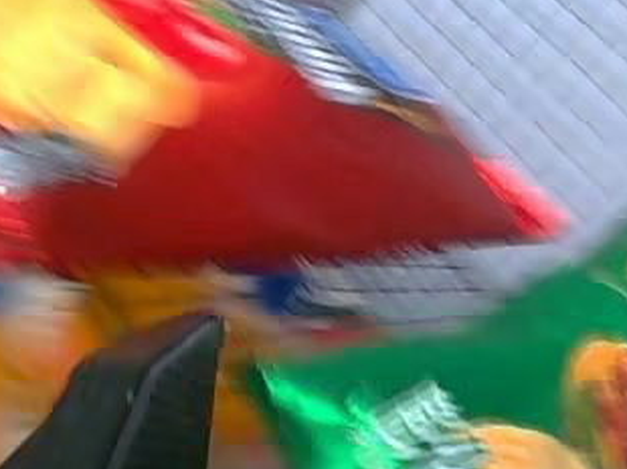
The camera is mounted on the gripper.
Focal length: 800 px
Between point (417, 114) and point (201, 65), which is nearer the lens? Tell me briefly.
Point (201, 65), by the look of it.
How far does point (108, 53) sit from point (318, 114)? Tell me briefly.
5.8 cm
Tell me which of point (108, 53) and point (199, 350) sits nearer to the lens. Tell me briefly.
Point (199, 350) is closer.
